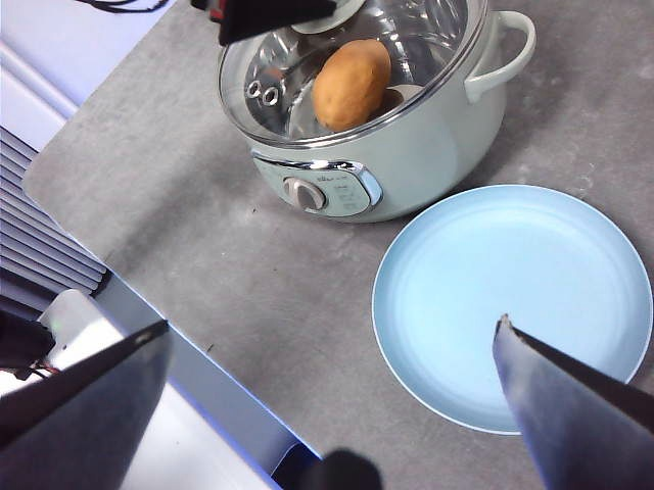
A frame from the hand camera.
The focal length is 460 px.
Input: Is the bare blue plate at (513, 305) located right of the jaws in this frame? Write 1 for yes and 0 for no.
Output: 1
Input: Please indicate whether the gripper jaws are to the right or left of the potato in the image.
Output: Left
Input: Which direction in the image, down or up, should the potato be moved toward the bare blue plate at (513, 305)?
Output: Down
